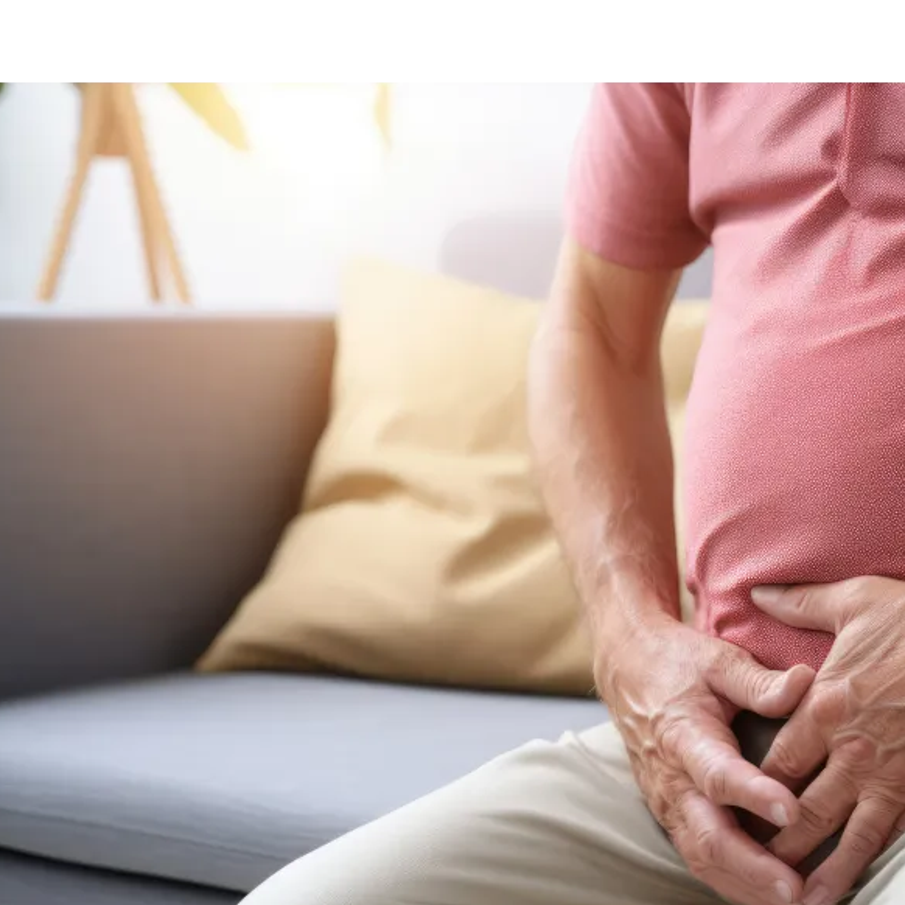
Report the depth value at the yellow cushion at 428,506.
About 2.1 metres from the camera.
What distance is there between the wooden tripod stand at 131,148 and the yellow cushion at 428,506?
1.1 metres or so.
